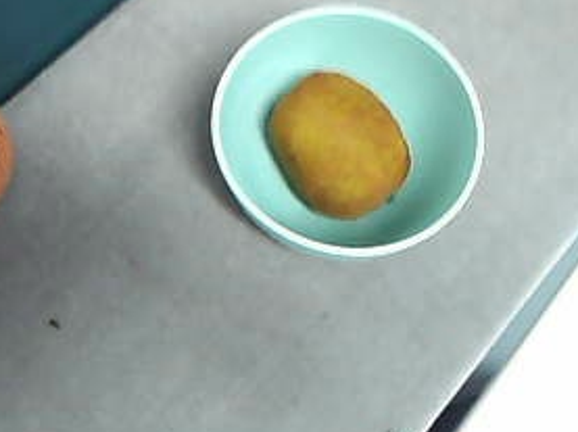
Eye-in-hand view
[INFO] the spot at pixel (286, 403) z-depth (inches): 17
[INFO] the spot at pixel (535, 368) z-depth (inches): 17
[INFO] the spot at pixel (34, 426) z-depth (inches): 16
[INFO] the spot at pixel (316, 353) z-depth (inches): 17
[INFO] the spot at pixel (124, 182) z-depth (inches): 18
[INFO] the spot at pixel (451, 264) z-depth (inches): 18
